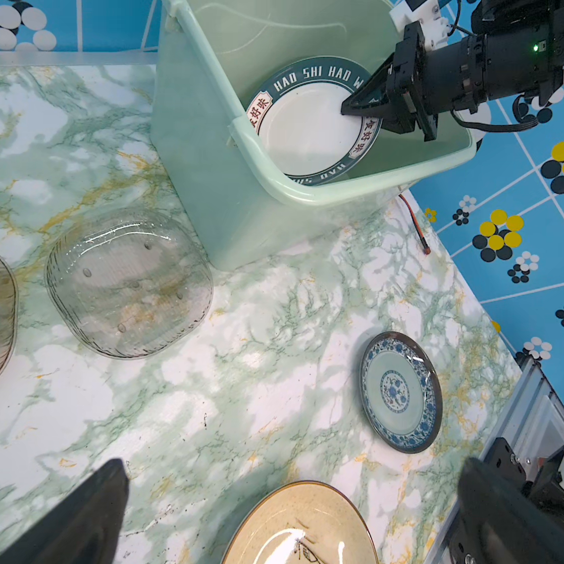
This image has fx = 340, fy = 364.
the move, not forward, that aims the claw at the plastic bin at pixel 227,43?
6.5 centimeters left and 14.3 centimeters up in the gripper's frame.
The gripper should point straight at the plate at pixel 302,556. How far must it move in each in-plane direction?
You'd go 1.6 centimeters right and 29.8 centimeters down.
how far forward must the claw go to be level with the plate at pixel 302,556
That'd be 12.8 centimeters.
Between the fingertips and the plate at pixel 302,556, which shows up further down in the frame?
The plate at pixel 302,556 is further down in the frame.
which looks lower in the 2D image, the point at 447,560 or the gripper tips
The point at 447,560 is lower in the 2D image.
